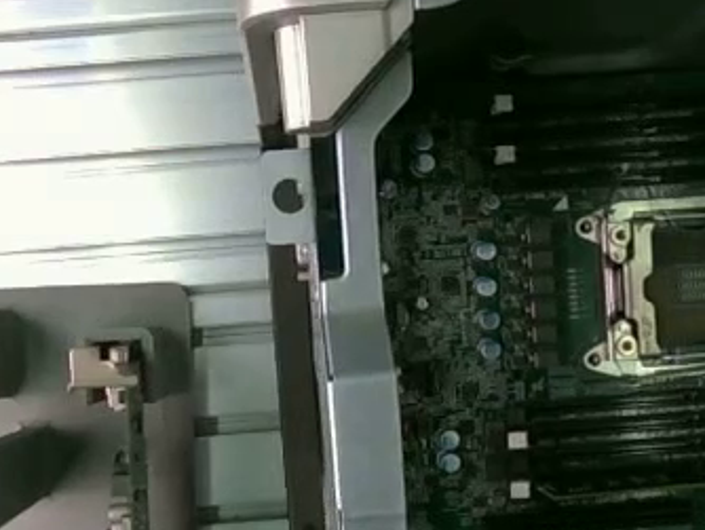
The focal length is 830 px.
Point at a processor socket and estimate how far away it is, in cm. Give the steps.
Position in the image: (699, 267)
Edge pixels: (692, 196), (704, 371)
Apparent size = sqrt((704 - 692)**2 + (371 - 196)**2) = 175 px
Physical size ~ 7.3 cm
Distance = focal length * physical size / apparent size = 830 * 7.3 / 175 = 34.6 cm
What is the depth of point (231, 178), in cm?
36.3
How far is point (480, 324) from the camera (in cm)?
34.5
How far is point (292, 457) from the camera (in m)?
0.353
